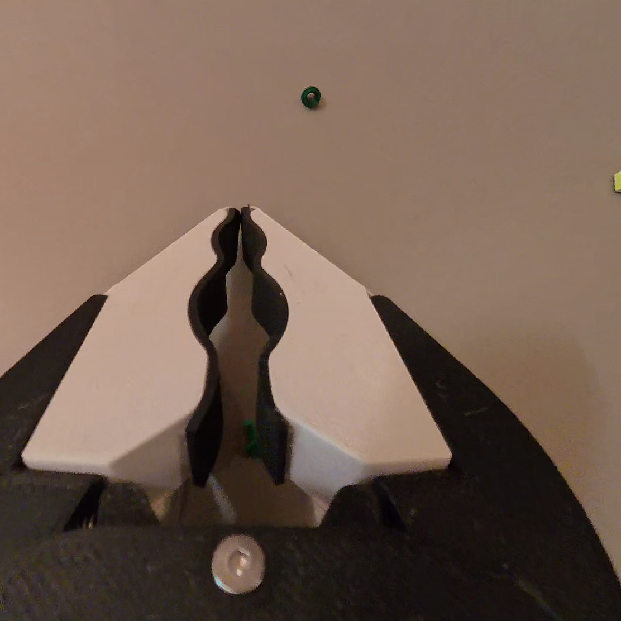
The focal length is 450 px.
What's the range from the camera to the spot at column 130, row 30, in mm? It's about 154 mm away.
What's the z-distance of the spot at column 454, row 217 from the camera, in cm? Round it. I'd estimate 19 cm.
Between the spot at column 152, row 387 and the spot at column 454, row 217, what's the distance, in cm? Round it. About 15 cm apart.
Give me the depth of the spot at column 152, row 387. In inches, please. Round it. It's roughly 3 in from the lens.
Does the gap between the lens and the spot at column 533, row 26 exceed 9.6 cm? yes
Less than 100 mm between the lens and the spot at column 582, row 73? no
